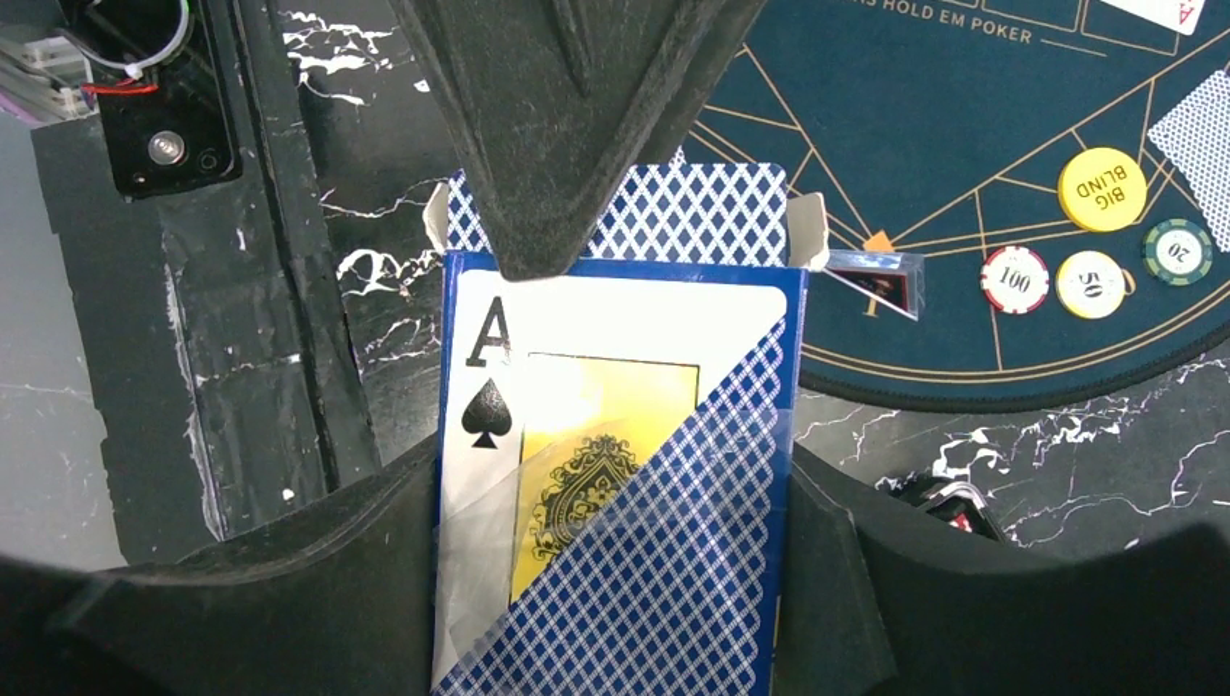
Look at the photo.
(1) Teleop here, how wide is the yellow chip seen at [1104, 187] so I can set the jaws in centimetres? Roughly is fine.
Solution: approximately 5 centimetres
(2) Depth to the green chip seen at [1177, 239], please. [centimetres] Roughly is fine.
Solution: approximately 37 centimetres
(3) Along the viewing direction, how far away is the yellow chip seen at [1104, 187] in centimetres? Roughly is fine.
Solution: approximately 37 centimetres
